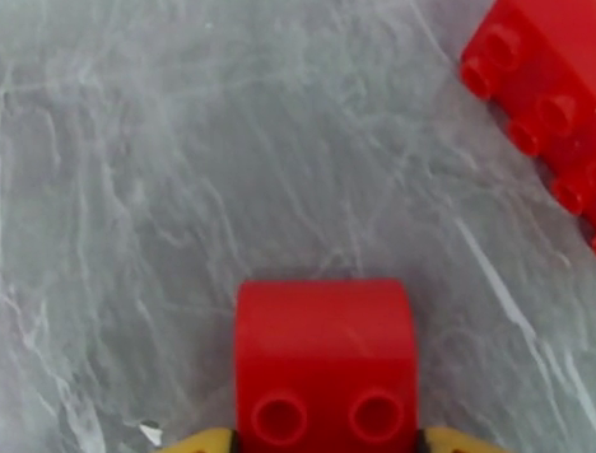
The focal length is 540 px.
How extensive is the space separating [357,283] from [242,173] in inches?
1.36

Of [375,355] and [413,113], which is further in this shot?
[413,113]

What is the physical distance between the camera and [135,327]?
0.359 ft

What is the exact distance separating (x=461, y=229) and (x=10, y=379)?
109 millimetres

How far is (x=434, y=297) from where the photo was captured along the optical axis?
0.110m

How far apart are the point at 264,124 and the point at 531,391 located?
0.084 meters

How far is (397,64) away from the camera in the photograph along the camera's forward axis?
0.380ft

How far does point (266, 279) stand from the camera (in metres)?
0.111

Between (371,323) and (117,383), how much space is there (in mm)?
58

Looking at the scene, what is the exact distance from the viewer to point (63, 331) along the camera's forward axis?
0.109 metres

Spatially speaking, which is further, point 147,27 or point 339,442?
point 147,27

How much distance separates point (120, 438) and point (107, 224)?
0.156 ft

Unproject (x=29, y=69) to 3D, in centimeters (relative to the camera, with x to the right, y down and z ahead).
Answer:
(-6.8, -3.8, 11.7)

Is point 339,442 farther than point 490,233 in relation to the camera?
No

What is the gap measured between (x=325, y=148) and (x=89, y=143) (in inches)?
2.11

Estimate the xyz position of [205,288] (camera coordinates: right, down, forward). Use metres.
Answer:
(-0.019, 0.013, 0.110)

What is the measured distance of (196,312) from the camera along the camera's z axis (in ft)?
0.361

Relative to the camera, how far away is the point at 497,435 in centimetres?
10.6

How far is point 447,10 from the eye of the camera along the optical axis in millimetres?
118

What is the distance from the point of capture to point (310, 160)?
113 mm

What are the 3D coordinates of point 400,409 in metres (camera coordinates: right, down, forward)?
(0.016, 0.030, 0.082)
